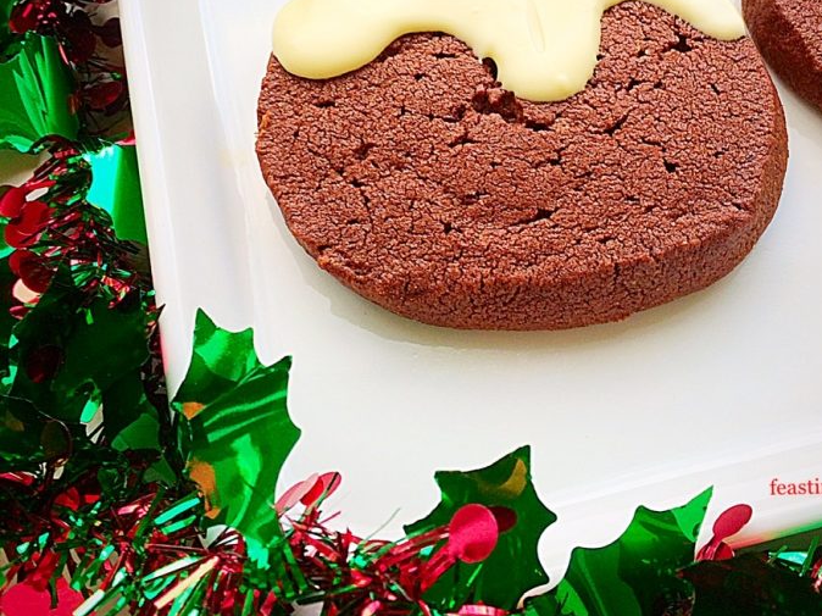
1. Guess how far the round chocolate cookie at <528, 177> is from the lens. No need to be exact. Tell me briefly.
In camera coordinates, the round chocolate cookie at <528, 177> has a depth of 25 cm.
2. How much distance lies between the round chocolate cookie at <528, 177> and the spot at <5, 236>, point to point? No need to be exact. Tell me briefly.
Going straight from the round chocolate cookie at <528, 177> to the spot at <5, 236> covers 7 cm.
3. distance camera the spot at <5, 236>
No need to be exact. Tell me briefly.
The camera sees the spot at <5, 236> at a depth of 23 cm.
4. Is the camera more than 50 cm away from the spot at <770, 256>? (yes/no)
no
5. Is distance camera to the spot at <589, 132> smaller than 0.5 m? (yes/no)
yes
